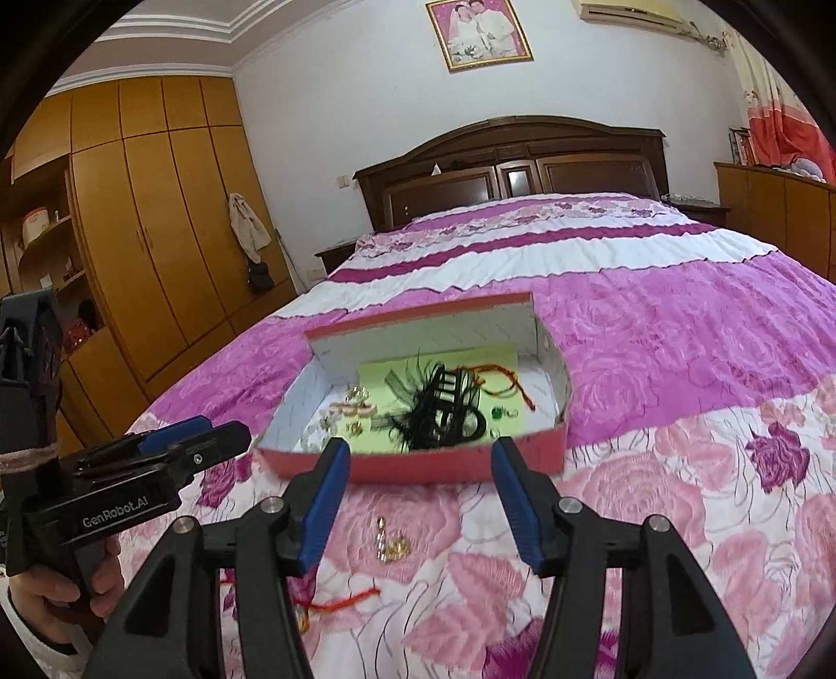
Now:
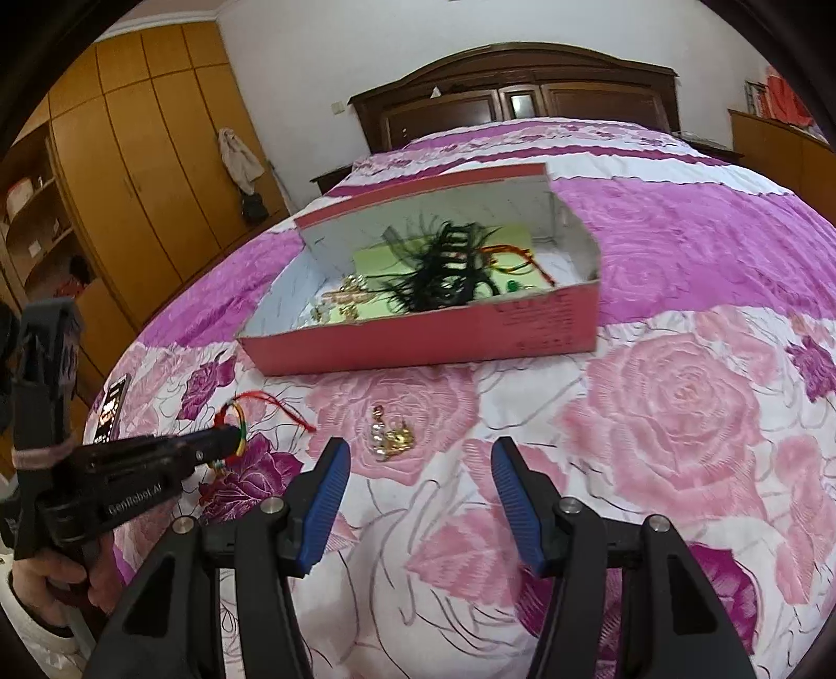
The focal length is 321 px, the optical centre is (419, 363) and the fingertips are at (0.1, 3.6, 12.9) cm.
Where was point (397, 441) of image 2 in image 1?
[396, 549]
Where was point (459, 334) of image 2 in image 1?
[448, 466]
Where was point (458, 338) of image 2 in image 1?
[447, 468]
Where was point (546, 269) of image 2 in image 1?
[528, 392]
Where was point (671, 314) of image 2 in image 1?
[635, 433]
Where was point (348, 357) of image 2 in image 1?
[355, 475]
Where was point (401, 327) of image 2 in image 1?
[400, 461]
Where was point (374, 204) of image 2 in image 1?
[377, 325]
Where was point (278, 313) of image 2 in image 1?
[290, 422]
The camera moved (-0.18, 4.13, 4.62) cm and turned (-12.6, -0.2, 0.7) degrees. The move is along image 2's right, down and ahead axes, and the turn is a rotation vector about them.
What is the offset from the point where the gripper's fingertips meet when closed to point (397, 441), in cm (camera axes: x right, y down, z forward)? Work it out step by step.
In image 1: (396, 549)
Lens distortion: too large to triangulate
Depth by eye: about 17.7 cm
Right of the camera = (x - centre x) * depth / focal length = (397 - 419) * 17.7 / 321 = -1.2 cm
Down from the camera = (y - centre y) * depth / focal length = (441 - 363) * 17.7 / 321 = 4.3 cm
Offset = (right, down, depth) - fingertips = (-1.2, 4.3, 17.7) - (0.1, 3.6, 12.9) = (-1.3, 0.7, 4.8) cm
Between the fingers? no
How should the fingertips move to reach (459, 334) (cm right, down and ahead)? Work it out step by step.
In image 1: (448, 466)
Lens distortion: too large to triangulate
Depth by eye: about 18.7 cm
Right of the camera = (x - centre x) * depth / focal length = (459 - 419) * 18.7 / 321 = 2.3 cm
Down from the camera = (y - centre y) * depth / focal length = (334 - 363) * 18.7 / 321 = -1.7 cm
Offset = (right, down, depth) - fingertips = (2.3, -1.7, 18.7) - (0.1, 3.6, 12.9) = (2.2, -5.3, 5.8) cm
Between the fingers? no
